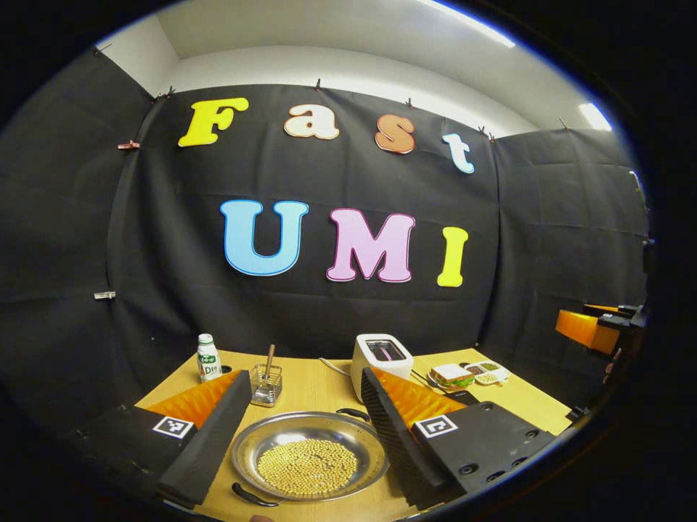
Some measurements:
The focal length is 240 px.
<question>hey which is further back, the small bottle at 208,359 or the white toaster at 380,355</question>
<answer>The white toaster</answer>
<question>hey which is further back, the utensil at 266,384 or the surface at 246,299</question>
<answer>The surface at 246,299</answer>
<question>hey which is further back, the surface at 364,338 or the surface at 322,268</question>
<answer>The surface at 322,268</answer>
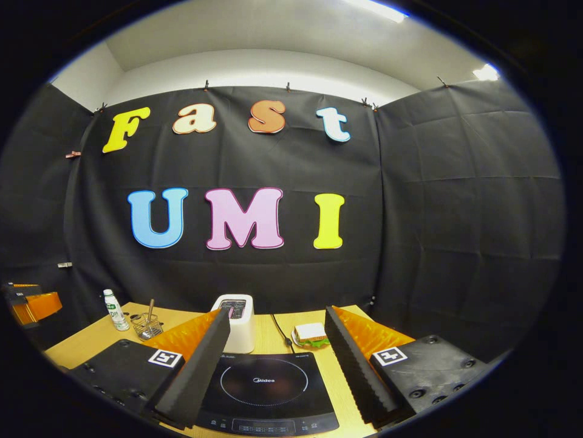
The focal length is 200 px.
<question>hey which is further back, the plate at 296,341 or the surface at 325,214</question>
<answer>The surface at 325,214</answer>
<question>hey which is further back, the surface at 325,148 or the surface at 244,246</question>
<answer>The surface at 325,148</answer>
